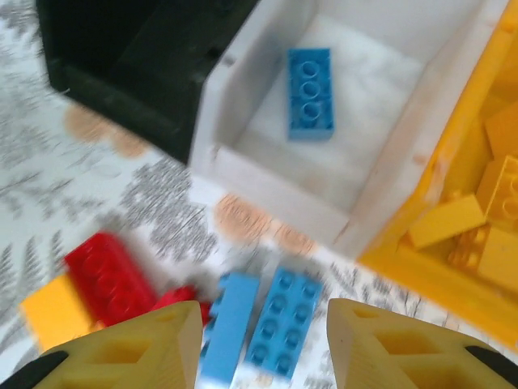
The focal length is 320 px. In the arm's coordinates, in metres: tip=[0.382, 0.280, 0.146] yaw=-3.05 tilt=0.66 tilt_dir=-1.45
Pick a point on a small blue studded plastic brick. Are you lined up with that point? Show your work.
Small blue studded plastic brick: at (273, 350)
Going straight down, the gripper lands at: (268, 288)
Offset right in the picture ≈ 0.003 m
Offset up in the picture ≈ -0.036 m
Picture right, in the arm's axes = (cos(yaw), sin(yaw)) = (cos(-3.05), sin(-3.05)) = (-0.996, -0.091)
Picture up, in the arm's axes = (-sin(yaw), cos(yaw)) = (0.091, -0.996)
Move = offset right × picture right + offset up × picture up = 0.003 × (-0.996, -0.091) + (-0.036) × (0.091, -0.996) = (-0.006, 0.036) m
New position = tip + move = (0.382, 0.280) + (-0.006, 0.036) = (0.376, 0.316) m
Distance to move = √((-0.006)² + 0.036²) = 0.036 m
Lined up (within 0.02 m)? 0.036 ≥ 0.02, so no
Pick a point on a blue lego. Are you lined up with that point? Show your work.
Blue lego: at (312, 121)
Going straight down, the gripper lands at: (268, 288)
Offset right in the picture ≈ 0.033 m
Offset up in the picture ≈ 0.109 m
Picture right, in the arm's axes = (cos(yaw), sin(yaw)) = (cos(-3.05), sin(-3.05)) = (-0.996, -0.091)
Picture up, in the arm's axes = (-sin(yaw), cos(yaw)) = (0.091, -0.996)
Move = offset right × picture right + offset up × picture up = 0.033 × (-0.996, -0.091) + 0.109 × (0.091, -0.996) = (-0.023, -0.112) m
New position = tip + move = (0.382, 0.280) + (-0.023, -0.112) = (0.359, 0.168) m
Distance to move = √((-0.023)² + (-0.112)²) = 0.114 m
Lined up (within 0.02 m)? 0.114 ≥ 0.02, so no
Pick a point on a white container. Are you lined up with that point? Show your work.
White container: at (405, 56)
Going straight down, the gripper lands at: (268, 288)
Offset right in the picture ≈ 0.113 m
Offset up in the picture ≈ 0.173 m
Picture right, in the arm's axes = (cos(yaw), sin(yaw)) = (cos(-3.05), sin(-3.05)) = (-0.996, -0.091)
Picture up, in the arm's axes = (-sin(yaw), cos(yaw)) = (0.091, -0.996)
Move = offset right × picture right + offset up × picture up = 0.113 × (-0.996, -0.091) + 0.173 × (0.091, -0.996) = (-0.097, -0.183) m
New position = tip + move = (0.382, 0.280) + (-0.097, -0.183) = (0.285, 0.097) m
Distance to move = √((-0.097)² + (-0.183)²) = 0.207 m
Lined up (within 0.02 m)? 0.207 ≥ 0.02, so no
